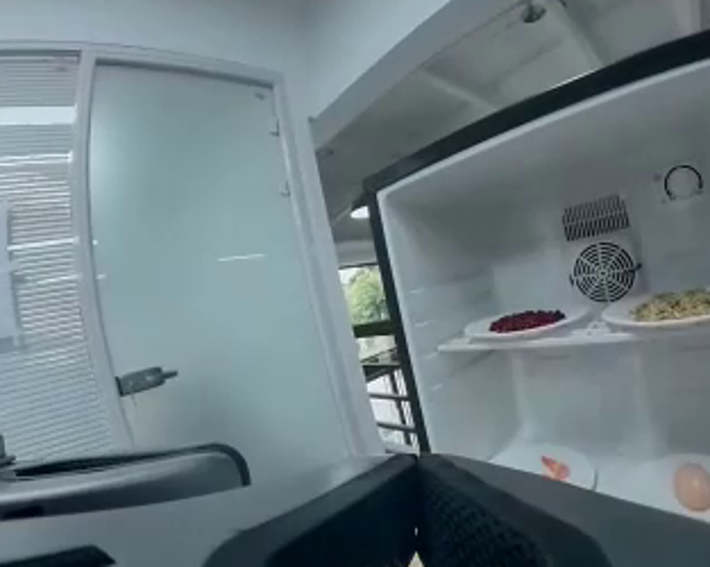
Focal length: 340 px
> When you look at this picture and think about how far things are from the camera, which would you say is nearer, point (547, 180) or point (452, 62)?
Point (547, 180)
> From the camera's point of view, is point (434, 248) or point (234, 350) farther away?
Point (234, 350)
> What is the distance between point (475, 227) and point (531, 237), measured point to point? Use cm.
~8.7 cm
